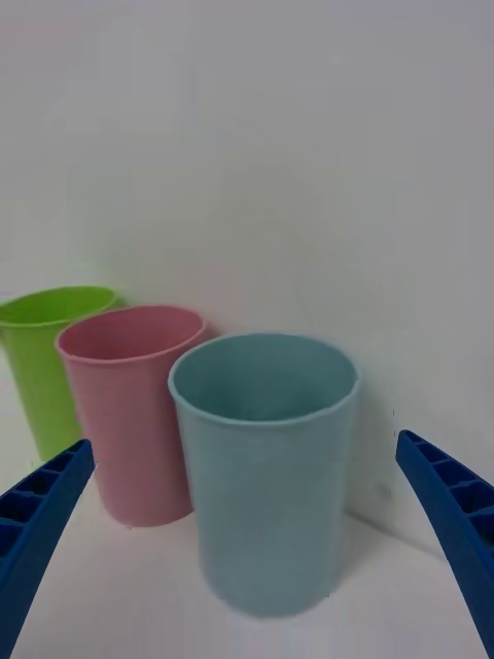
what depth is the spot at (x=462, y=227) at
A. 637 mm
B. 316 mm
B
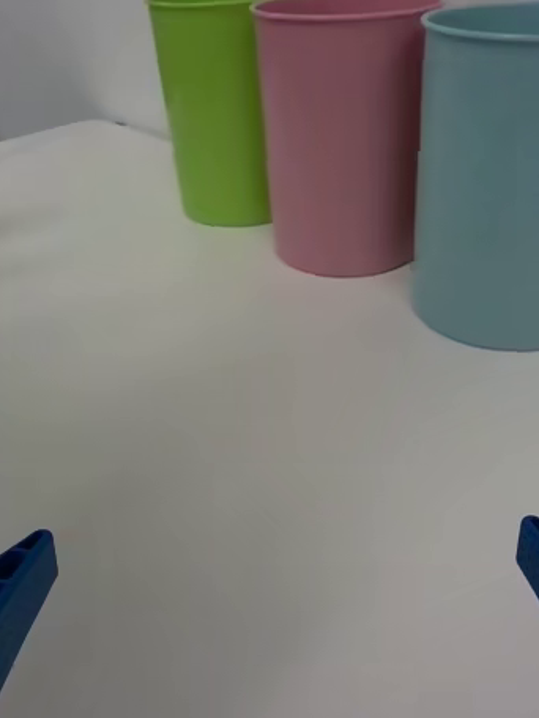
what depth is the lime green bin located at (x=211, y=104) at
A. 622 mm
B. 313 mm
A
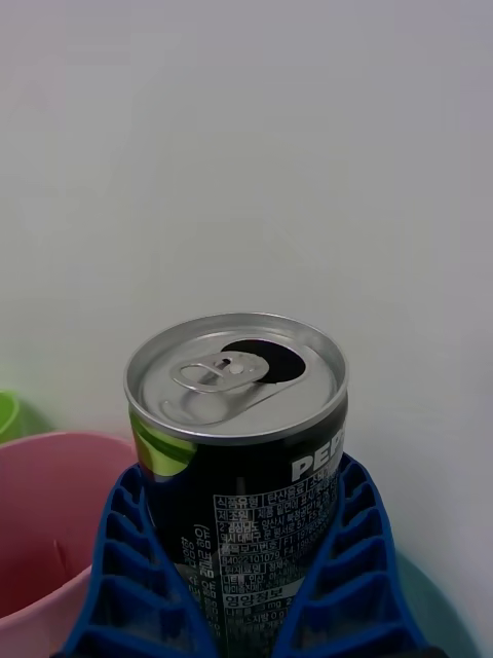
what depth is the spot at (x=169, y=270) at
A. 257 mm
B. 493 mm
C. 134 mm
A
